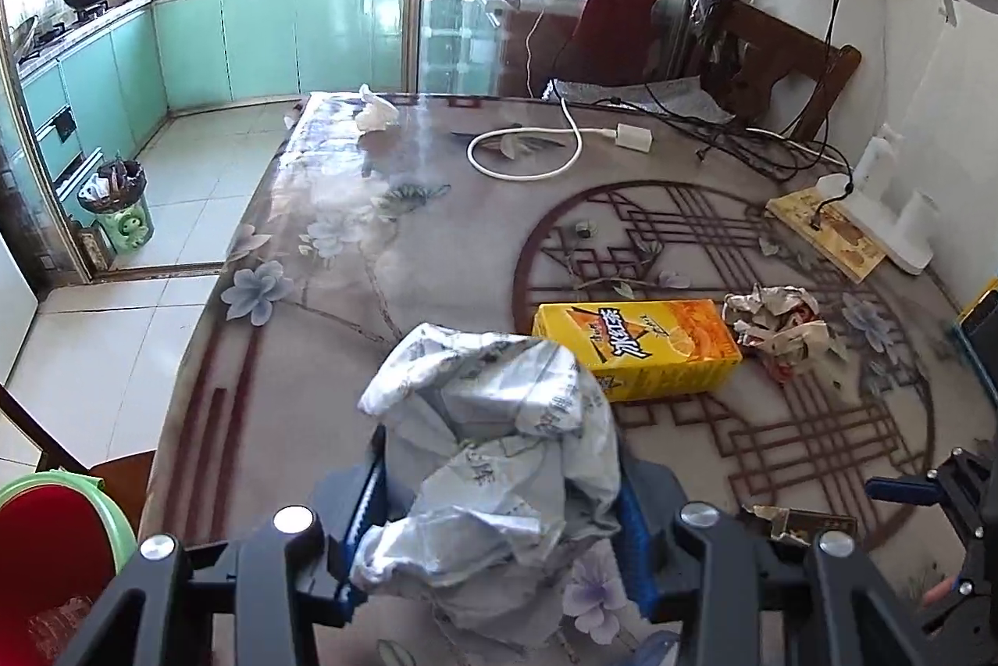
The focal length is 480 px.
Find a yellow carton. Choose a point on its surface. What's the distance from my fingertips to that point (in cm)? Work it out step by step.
Where the fingertips would meet: at (499, 429), depth ≈ 13.1 cm
Yellow carton: at (643, 347), depth ≈ 28.9 cm
Forward = object depth - fingertip depth = 28.9 - 13.1 = 15.8 cm
Right of the fingertips ≈ 8.9 cm
Down from the fingertips ≈ -0.8 cm
Straight-line distance = sqrt(forward^2 + right^2 + down^2) = sqrt(15.8^2 + 8.9^2 + (-0.8)^2) = 18.2 cm
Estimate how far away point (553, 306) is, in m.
0.304
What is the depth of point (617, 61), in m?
1.004
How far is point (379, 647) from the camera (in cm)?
18.5
